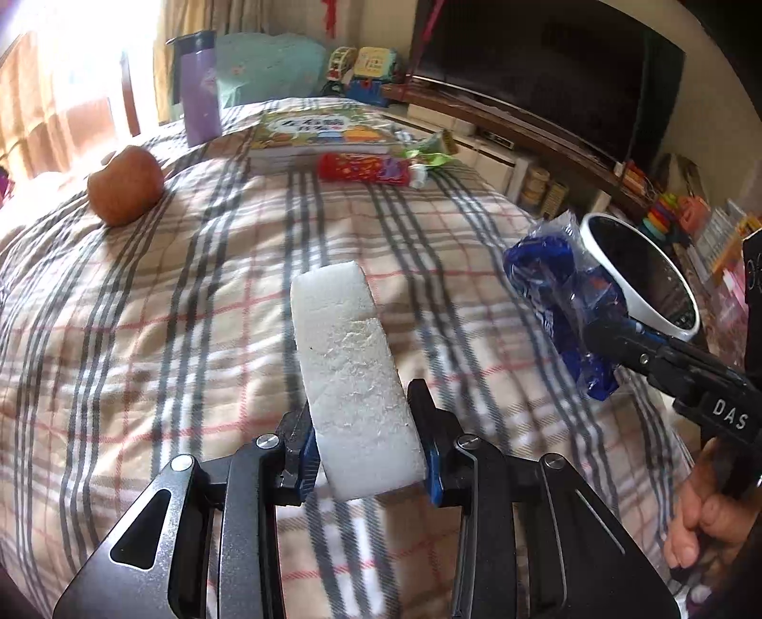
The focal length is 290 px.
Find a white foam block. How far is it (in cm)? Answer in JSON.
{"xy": [369, 444], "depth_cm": 7.5}
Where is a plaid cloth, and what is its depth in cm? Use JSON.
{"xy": [146, 340], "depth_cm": 14.3}
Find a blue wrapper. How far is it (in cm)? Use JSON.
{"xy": [548, 267], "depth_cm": 12.6}
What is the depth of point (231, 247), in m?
0.20
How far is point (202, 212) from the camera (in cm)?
22.4
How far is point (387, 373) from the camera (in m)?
0.08
